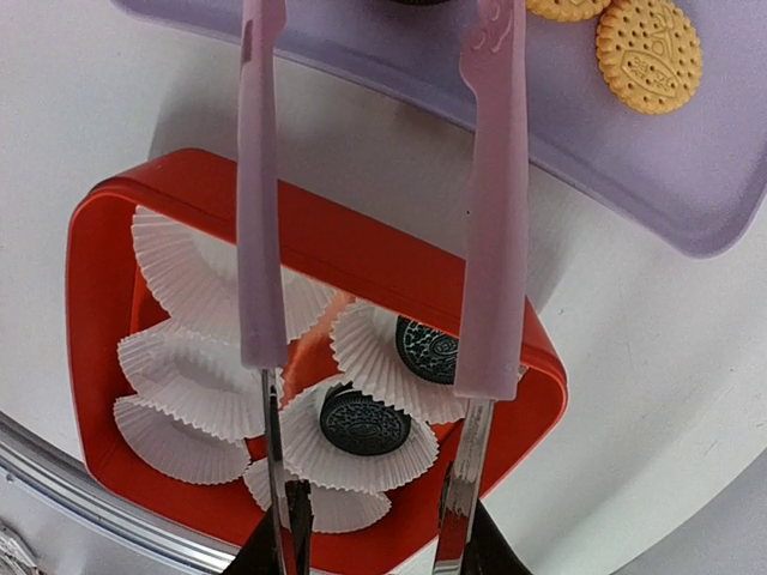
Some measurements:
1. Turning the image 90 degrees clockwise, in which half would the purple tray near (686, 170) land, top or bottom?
Bottom
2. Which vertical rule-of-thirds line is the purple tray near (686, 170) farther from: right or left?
Left
